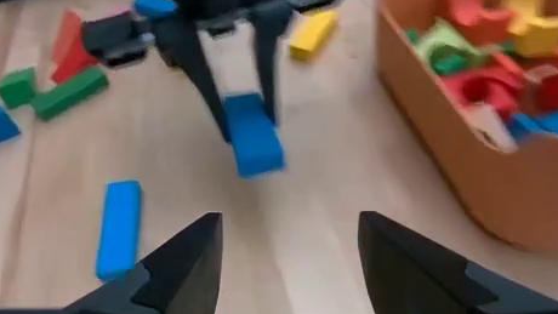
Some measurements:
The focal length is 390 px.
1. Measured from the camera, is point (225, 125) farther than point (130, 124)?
No
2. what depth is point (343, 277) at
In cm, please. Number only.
26.7
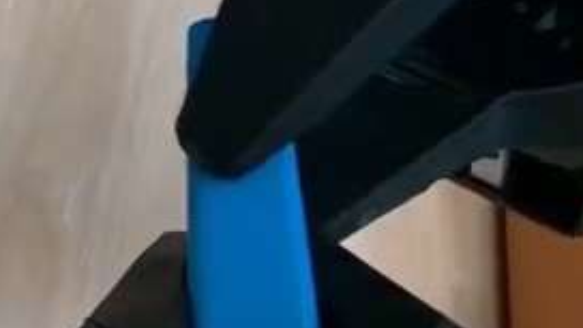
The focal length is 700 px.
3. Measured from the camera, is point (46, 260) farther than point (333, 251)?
Yes
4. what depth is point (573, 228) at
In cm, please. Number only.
17.9
